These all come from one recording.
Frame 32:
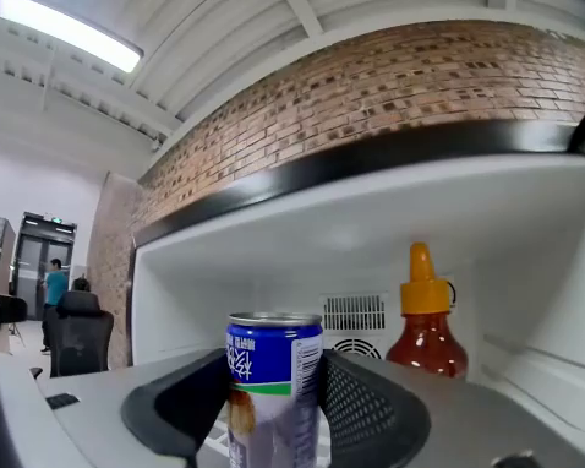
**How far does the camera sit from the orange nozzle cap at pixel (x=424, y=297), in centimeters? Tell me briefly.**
Close to 9.9 cm.

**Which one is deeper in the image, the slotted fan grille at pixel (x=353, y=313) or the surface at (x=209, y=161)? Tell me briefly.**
The farther one is the surface at (x=209, y=161).

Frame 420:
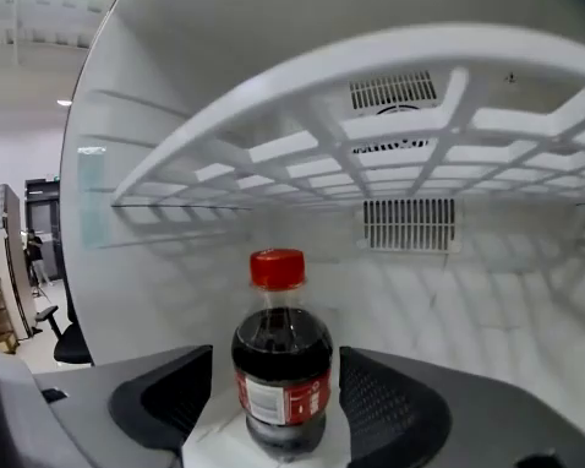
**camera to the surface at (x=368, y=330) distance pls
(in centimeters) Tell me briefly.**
The surface at (x=368, y=330) sits about 19.2 cm away.

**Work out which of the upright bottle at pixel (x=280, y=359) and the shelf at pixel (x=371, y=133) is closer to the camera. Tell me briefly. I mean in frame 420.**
The shelf is in front.

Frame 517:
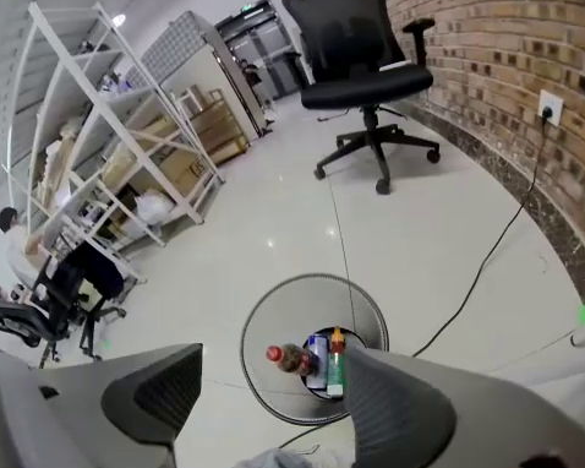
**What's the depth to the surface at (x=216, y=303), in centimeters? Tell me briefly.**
69.7 cm, roughly.

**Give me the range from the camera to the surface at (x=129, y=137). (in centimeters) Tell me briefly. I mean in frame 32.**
That's 150.9 cm.

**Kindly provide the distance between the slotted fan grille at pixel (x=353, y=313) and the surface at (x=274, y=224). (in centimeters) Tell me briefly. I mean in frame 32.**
About 21.8 cm.

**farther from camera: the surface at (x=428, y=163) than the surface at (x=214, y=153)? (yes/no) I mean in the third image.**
No.

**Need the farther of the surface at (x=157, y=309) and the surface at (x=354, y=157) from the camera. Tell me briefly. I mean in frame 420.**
I'd go with the surface at (x=157, y=309).

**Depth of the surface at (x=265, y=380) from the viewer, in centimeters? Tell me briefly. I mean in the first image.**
6.9 cm from the camera.

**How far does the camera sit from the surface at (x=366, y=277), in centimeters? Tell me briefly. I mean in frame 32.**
Maybe 25.4 cm.

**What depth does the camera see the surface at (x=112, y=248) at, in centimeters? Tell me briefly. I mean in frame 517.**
I'd estimate 146.3 cm.

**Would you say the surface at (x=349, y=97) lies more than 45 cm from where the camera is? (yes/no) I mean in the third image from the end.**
Yes.

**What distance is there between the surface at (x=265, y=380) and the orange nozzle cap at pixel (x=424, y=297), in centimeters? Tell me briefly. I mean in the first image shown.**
Roughly 10.4 cm in a straight line.

